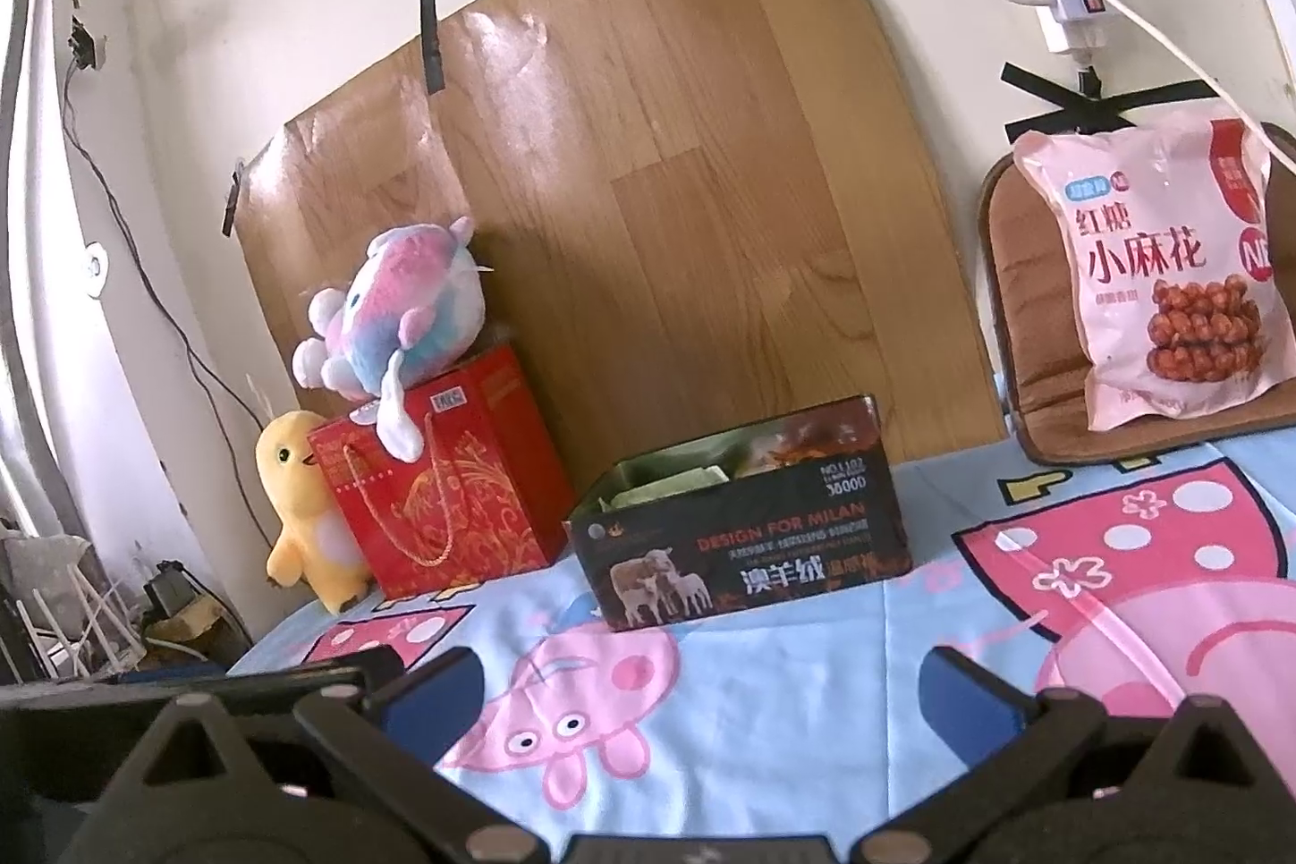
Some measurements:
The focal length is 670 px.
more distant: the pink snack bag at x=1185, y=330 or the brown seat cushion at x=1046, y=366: the brown seat cushion
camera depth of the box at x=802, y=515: 36.8 centimetres
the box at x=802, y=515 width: 19.2 centimetres
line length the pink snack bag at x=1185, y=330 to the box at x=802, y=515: 31.4 centimetres
